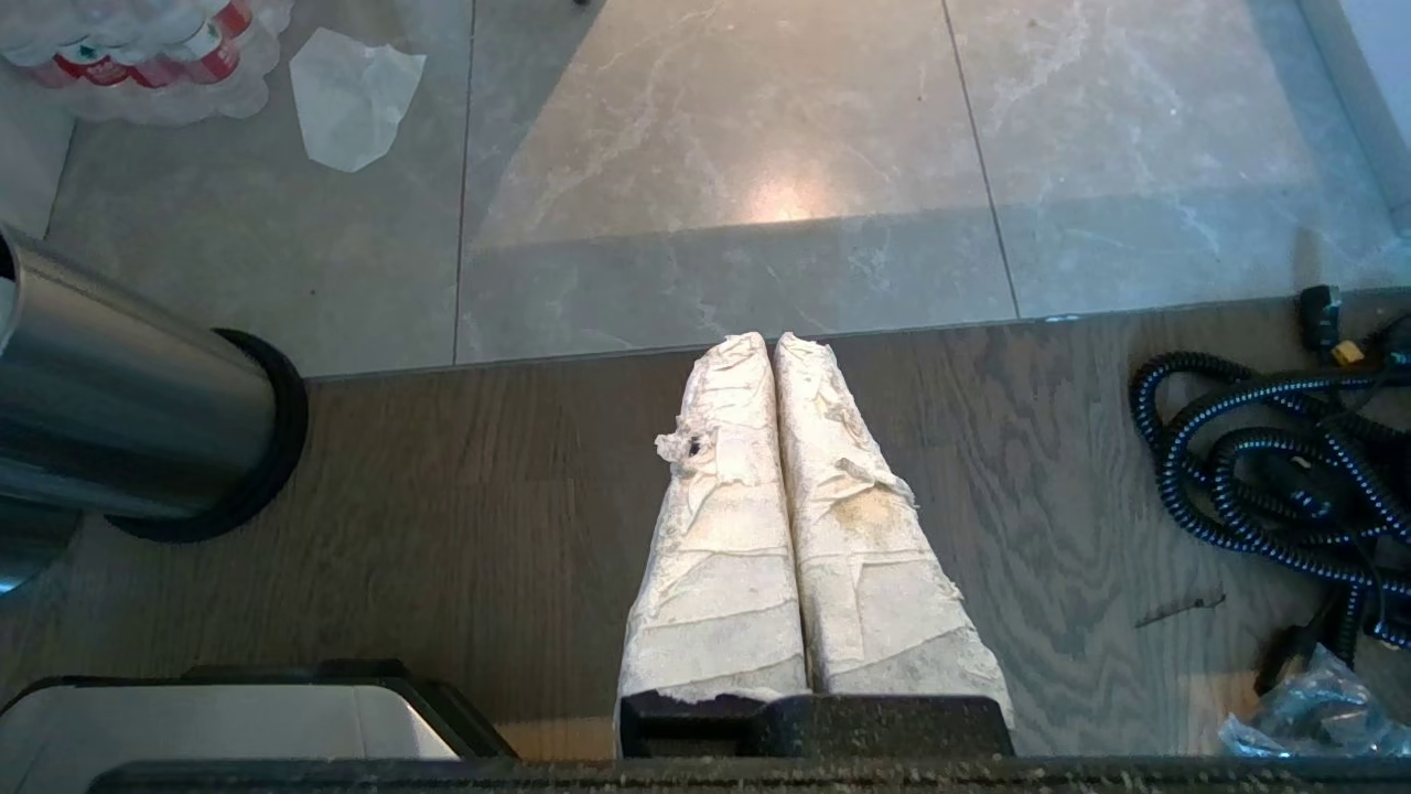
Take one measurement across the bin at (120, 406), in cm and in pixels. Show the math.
Physical size ≈ 18.3 cm
Edge pixels: (75, 508), (165, 309)
Apparent size = √((165 - 75)² + (508 - 309)²) = 218 px
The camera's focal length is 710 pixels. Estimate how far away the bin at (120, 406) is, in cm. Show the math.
Depth = focal length · physical size / apparent size = 710 · 18.3 / 218 = 59.6 cm
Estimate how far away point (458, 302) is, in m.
0.799
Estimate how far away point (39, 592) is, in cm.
72.4
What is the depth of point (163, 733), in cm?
43.4
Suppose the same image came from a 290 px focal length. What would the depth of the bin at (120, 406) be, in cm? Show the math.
Depth = focal length · physical size / apparent size = 290 · 18.3 / 218 = 24.3 cm
